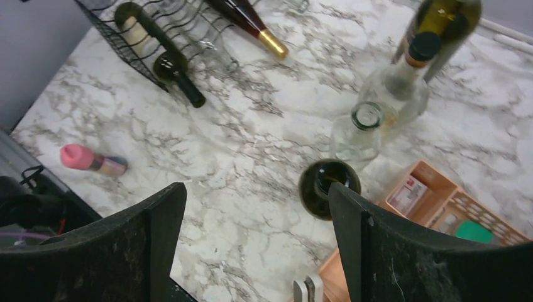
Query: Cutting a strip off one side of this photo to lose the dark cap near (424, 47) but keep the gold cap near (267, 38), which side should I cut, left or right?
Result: Right
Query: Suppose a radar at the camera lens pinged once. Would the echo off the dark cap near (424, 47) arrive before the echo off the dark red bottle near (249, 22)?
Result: Yes
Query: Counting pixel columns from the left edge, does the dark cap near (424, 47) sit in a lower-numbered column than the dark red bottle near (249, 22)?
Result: No
